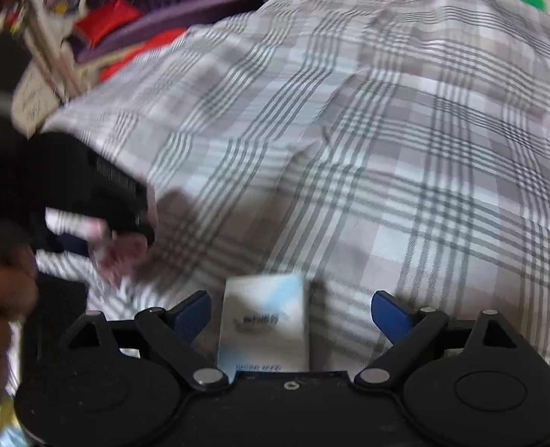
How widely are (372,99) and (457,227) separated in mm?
186

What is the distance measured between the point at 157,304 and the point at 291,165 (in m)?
0.158

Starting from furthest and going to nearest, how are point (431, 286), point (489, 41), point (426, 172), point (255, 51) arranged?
point (255, 51) → point (489, 41) → point (426, 172) → point (431, 286)

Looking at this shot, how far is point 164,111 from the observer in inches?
12.89

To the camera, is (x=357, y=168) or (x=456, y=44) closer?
(x=357, y=168)

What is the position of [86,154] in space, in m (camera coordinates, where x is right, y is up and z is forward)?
(-0.091, 0.033, 0.113)

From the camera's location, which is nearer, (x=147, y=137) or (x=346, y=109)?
(x=346, y=109)

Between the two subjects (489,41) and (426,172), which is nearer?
(426,172)

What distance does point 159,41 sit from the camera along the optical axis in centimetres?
88.8

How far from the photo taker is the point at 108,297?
0.221m

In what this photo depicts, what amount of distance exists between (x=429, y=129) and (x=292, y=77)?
0.645 feet

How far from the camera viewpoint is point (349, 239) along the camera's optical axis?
0.635 feet

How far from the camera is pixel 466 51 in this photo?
0.256m

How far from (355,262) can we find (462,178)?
125 millimetres

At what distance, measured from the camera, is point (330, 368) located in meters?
0.151

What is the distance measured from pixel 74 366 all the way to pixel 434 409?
0.265 feet

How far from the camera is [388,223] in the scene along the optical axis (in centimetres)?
19.3

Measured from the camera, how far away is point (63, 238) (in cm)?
17.4

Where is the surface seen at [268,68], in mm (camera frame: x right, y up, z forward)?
(-12, 226, 374)

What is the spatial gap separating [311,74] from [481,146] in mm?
235

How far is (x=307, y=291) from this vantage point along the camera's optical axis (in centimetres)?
17.3

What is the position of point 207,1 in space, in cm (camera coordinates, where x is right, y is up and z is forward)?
(-35.4, 108.7, 105.8)

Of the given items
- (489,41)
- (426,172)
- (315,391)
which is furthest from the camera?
(489,41)
